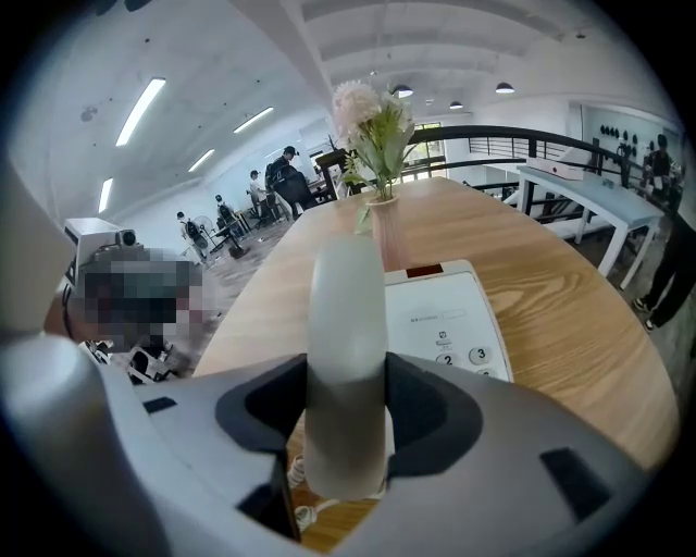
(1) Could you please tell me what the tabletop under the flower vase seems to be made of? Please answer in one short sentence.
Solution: The tabletop seems to be made of wood or a wood-look material.
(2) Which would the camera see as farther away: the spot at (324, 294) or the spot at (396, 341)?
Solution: the spot at (396, 341)
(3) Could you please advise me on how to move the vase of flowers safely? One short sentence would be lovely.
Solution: Please grip the vase gently around its body and keep it upright so that it doesn't tip over or crush the flowers.
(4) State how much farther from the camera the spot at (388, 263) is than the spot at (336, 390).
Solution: 175 millimeters
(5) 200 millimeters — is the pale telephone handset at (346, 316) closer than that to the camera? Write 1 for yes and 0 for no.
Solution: 1
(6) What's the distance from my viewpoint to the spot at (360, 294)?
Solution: 95 millimeters
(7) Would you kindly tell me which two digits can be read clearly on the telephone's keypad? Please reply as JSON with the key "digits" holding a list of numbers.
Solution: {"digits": [2, 3]}
